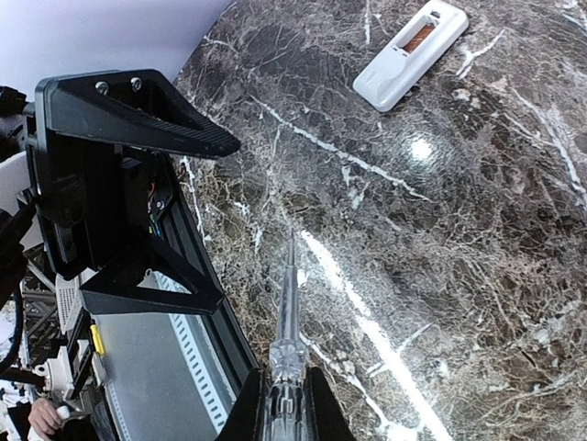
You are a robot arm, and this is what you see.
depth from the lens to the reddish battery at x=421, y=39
Looks like 238 millimeters.
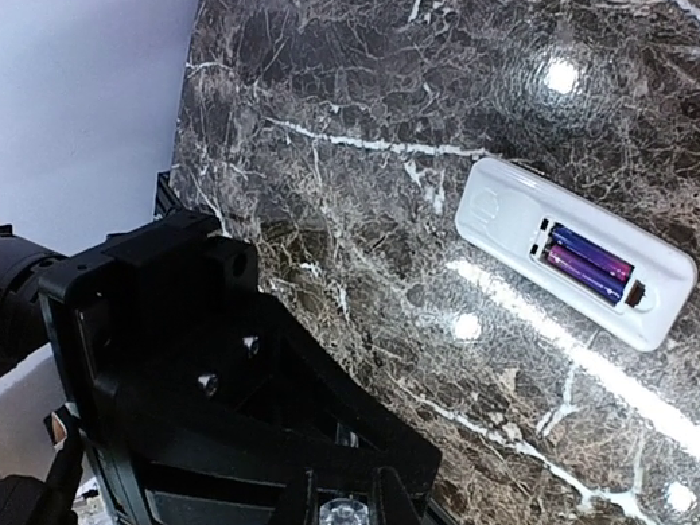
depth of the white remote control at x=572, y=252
Looks like 202 millimeters.
